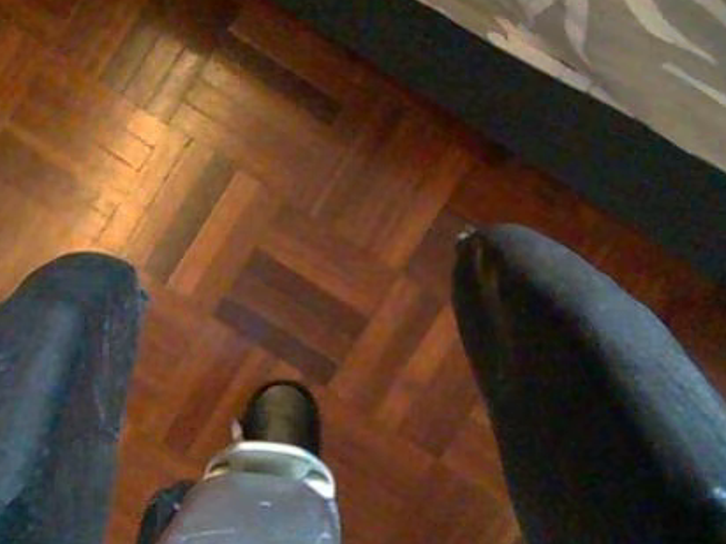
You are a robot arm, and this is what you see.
Input: In this picture, how far from the camera is pixel x=254, y=73? Tell me briefly.
Output: Approximately 25.3 inches.
Input: Which has the larger depth value, pixel x=108, y=291 or pixel x=118, y=129? Tell me briefly.
Output: Pixel x=118, y=129 is deeper.
Input: Can you tell how far pixel x=446, y=504 is from the camera? Tell me briefly.
Output: Pixel x=446, y=504 sits about 25.8 inches away.
Input: Let me know whether pixel x=413, y=374 is farther from the camera than 16 inches. Return a boolean.
Output: true
Input: nearer the camera? pixel x=550, y=374 or pixel x=691, y=111
Tell me briefly.
Output: Pixel x=550, y=374, I think.
